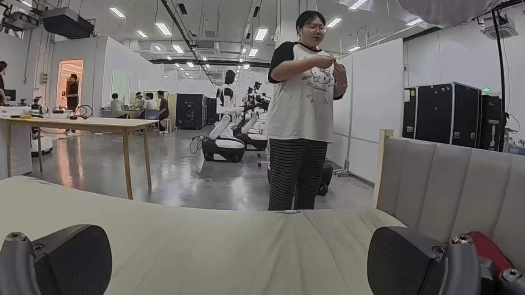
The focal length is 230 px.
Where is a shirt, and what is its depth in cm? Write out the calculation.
Position in the image: (301, 107)
Opposite edges: (273, 90), (333, 93)
Size in the image = sqrt((333 - 273)**2 + (93 - 90)**2) = 60 px
Actual size ~ 36.9 cm
Depth = focal length * actual size / size in the image = 230 * 36.9 / 60 = 141.4 cm
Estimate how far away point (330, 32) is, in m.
7.084
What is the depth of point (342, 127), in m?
3.268
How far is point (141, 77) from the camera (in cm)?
737.0
